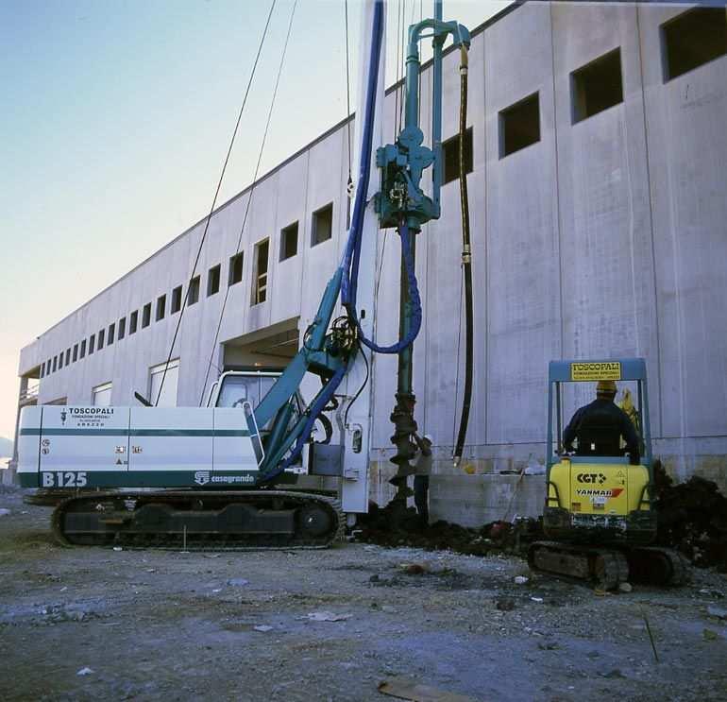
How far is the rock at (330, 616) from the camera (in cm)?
499.6
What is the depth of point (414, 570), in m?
7.199
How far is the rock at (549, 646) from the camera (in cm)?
425.4
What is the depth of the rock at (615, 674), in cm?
370.7
